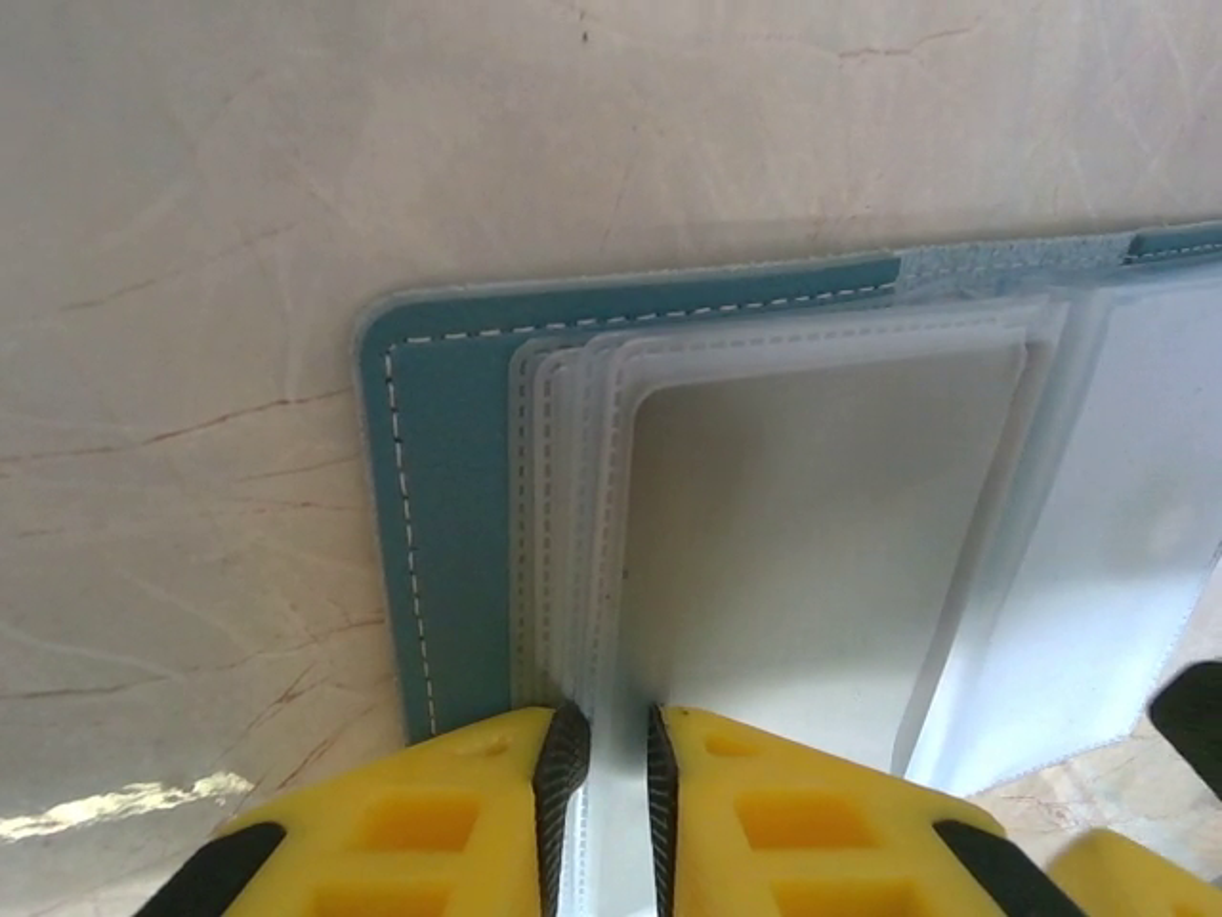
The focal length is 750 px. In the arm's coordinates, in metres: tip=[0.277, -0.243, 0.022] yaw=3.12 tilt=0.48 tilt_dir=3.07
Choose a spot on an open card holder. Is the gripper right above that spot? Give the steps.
Open card holder: at (449, 574)
Going straight down, the gripper lands at: (599, 734)
Offset right in the image ~ -0.016 m
Offset up in the image ~ 0.028 m
Image right, in the arm's axes = (cos(yaw), sin(yaw)) = (cos(3.12), sin(3.12)) = (-1.000, 0.022)
Image up, in the arm's axes = (-sin(yaw), cos(yaw)) = (-0.022, -1.000)
Move = offset right * image right + offset up * image up = -0.016 * (-1.000, 0.022) + 0.028 * (-0.022, -1.000) = (0.015, -0.028) m
Target = tip + move = (0.277, -0.243) + (0.015, -0.028) = (0.292, -0.271) m
Distance to move = sqrt(0.015**2 + (-0.028)**2) = 0.032 m
Lined up (within 0.02 m)? 0.032 >= 0.02, so no
